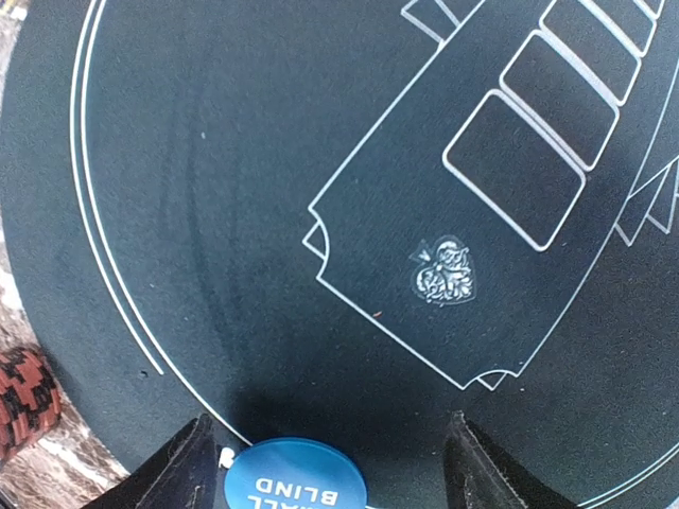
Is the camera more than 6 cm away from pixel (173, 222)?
Yes.
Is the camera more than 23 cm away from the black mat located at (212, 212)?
No.
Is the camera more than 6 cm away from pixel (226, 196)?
Yes.
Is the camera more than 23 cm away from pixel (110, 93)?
No.
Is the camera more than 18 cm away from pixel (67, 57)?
No.
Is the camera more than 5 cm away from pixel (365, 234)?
Yes.
